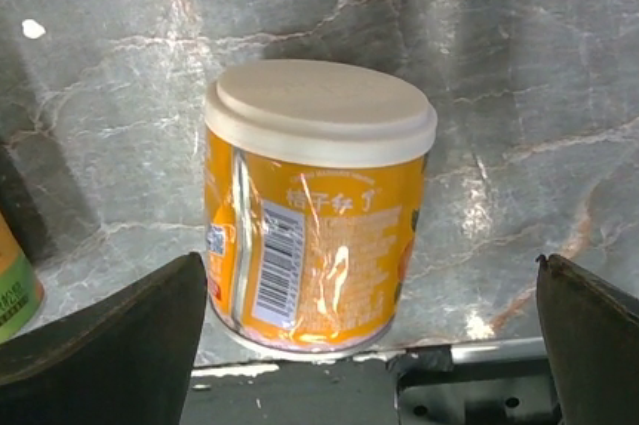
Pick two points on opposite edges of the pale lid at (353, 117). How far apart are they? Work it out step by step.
Real size ~ 6.1 cm
Endpoints: (208, 99), (435, 128)
Size in pixels = sqrt((435 - 208)**2 + (128 - 99)**2) = 229 px
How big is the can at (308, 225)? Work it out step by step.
Real size ~ 9.1 cm
Endpoints: (294, 357), (327, 62)
Size in pixels = sqrt((327 - 294)**2 + (357 - 62)**2) = 297 px
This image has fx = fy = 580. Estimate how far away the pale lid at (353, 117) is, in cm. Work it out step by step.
Distance = focal length * real size / size in pixels = 580 * 6.1 / 229 = 15.4 cm
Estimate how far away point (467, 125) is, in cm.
20.6
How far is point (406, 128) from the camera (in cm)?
15.0
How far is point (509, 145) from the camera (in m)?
0.209
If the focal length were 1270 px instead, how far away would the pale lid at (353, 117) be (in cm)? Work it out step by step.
Distance = focal length * real size / size in pixels = 1270 * 6.1 / 229 = 33.8 cm
